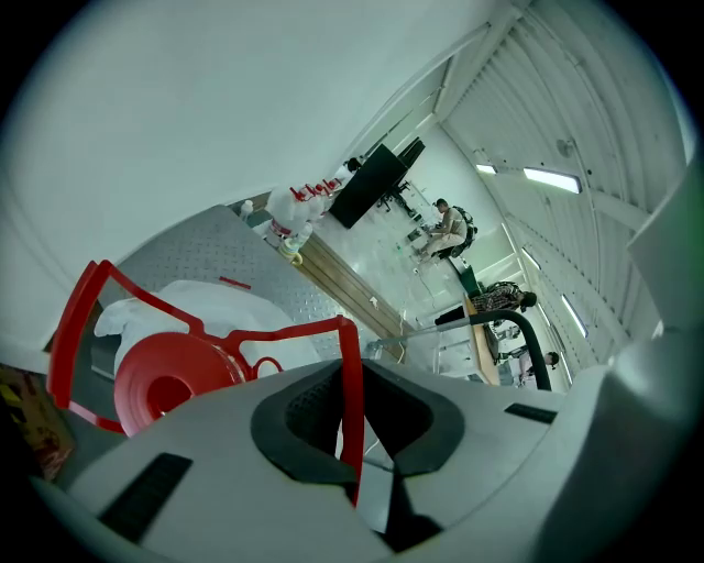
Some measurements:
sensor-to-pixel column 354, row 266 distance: 1891 mm.
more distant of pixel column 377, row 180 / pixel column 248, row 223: Pixel column 377, row 180.
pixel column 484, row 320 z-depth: 475 mm.
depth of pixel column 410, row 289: 2590 mm.
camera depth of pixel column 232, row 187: 643 mm.
